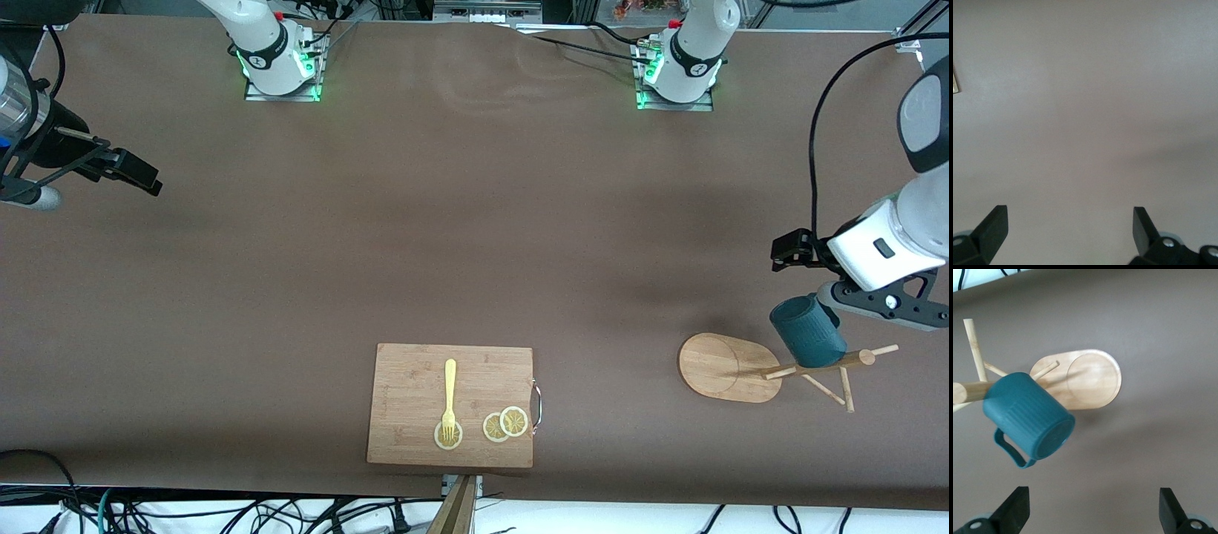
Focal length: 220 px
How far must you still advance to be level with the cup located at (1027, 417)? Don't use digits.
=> ten centimetres
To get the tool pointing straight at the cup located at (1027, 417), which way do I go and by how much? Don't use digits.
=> nine centimetres to the left; four centimetres up
